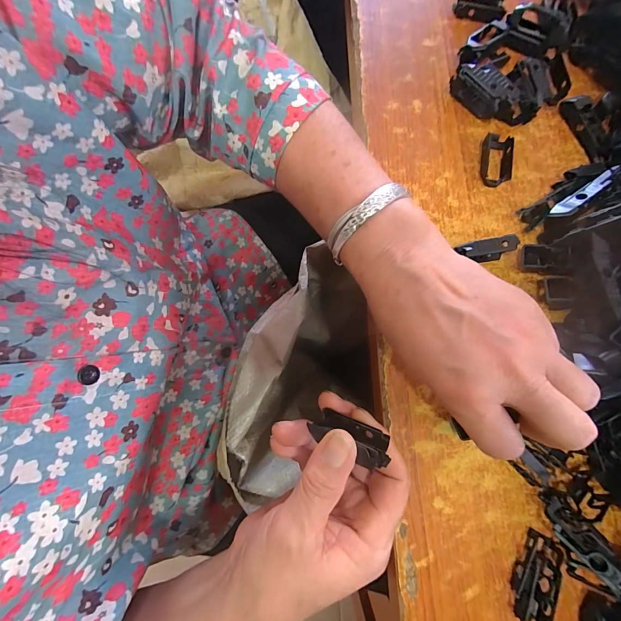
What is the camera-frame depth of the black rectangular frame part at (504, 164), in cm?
27.3
